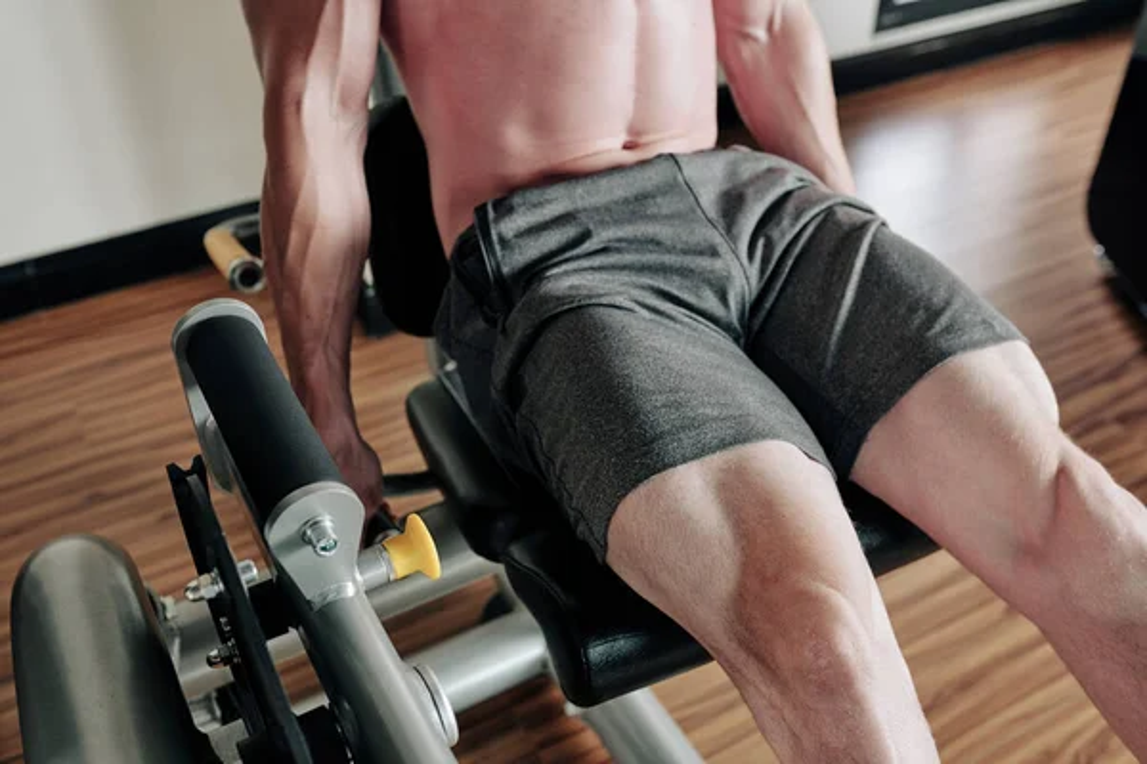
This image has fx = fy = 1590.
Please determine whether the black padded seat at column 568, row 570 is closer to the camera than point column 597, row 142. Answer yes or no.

Yes.

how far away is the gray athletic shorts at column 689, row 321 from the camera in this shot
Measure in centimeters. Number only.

137.0

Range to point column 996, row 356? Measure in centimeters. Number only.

133.1

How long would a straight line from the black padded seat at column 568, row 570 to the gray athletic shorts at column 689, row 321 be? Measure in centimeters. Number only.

24.3

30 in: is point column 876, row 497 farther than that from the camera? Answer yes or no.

Yes.

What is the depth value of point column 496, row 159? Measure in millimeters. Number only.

1461

